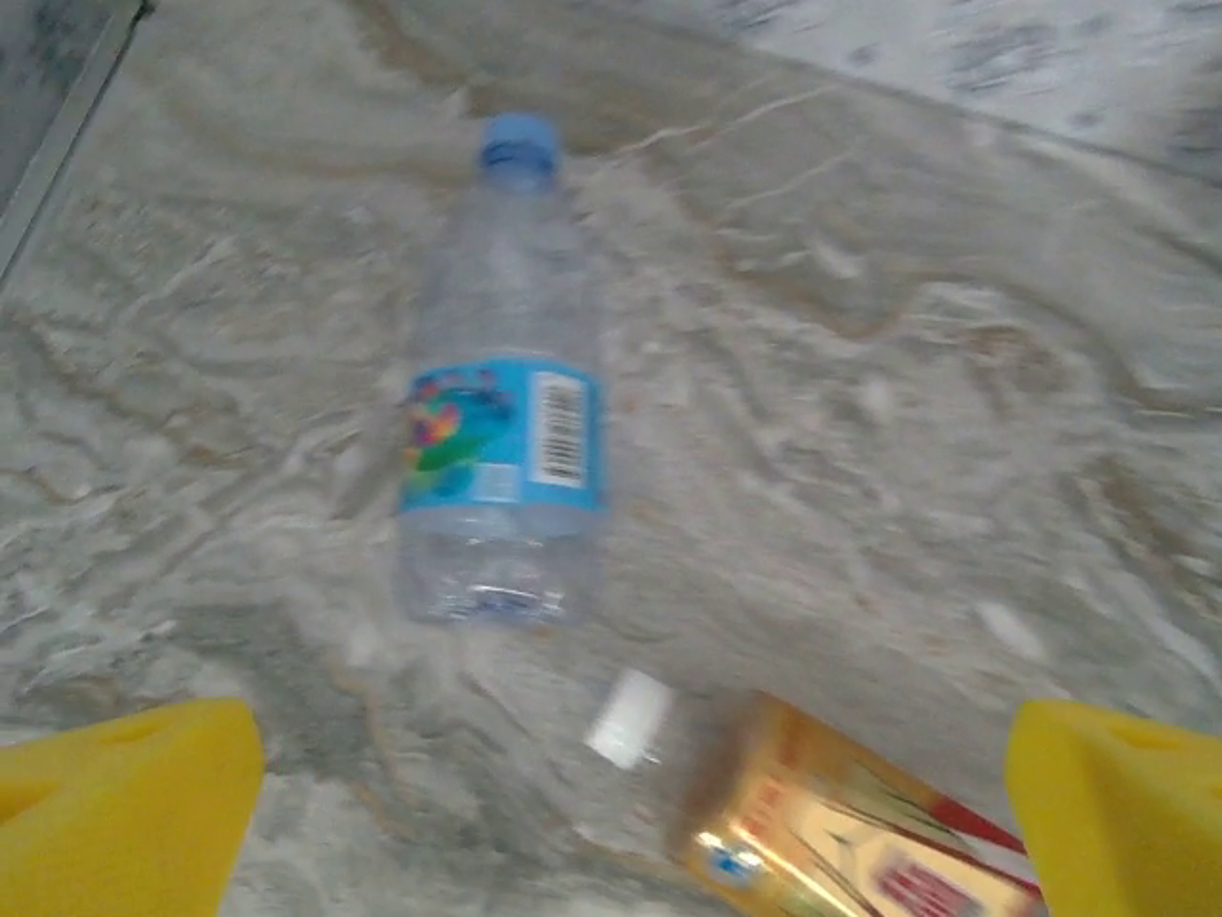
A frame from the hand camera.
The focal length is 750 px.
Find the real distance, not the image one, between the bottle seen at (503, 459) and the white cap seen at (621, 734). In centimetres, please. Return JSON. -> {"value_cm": 11.5}
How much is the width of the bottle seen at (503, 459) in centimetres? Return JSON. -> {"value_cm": 6.3}
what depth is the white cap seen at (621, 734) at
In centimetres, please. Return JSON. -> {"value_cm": 27.5}
